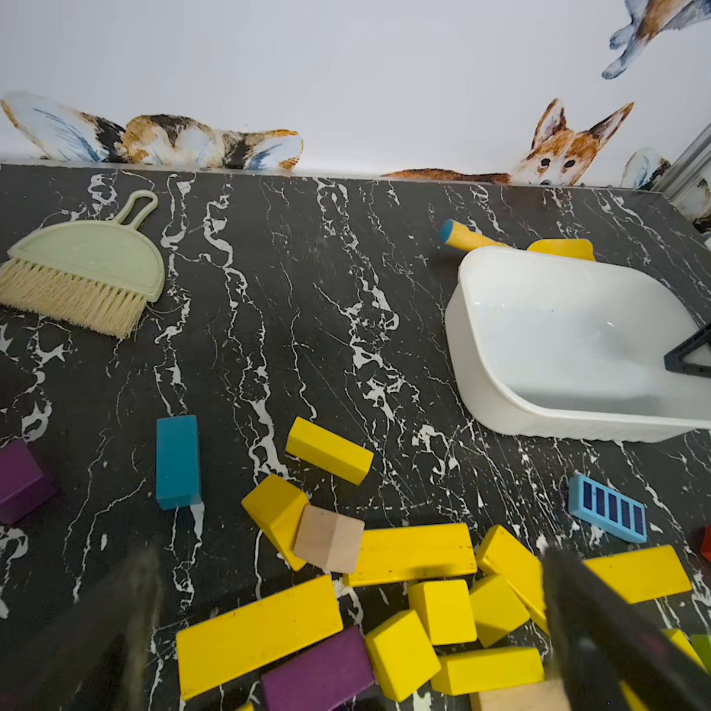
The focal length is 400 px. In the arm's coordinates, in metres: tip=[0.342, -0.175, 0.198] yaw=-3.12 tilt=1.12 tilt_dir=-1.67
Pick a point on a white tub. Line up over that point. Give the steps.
White tub: at (566, 423)
Spot straight below the gripper: (280, 622)
Error right in the picture ≈ 0.201 m
Error up in the picture ≈ 0.120 m
Picture right, in the arm's axes = (cos(yaw), sin(yaw)) = (cos(-3.12), sin(-3.12)) = (-1.000, -0.022)
Picture up, in the arm's axes = (-sin(yaw), cos(yaw)) = (0.022, -1.000)
Move = error right · picture right + error up · picture up = 0.201 · (-1.000, -0.022) + 0.120 · (0.022, -1.000) = (-0.198, -0.124) m
New position = tip + move = (0.342, -0.175) + (-0.198, -0.124) = (0.144, -0.299) m
Length of the move = √((-0.198)² + (-0.124)²) = 0.234 m
Lined up to begin with (within 0.02 m)? 0.234 ≥ 0.02, so no
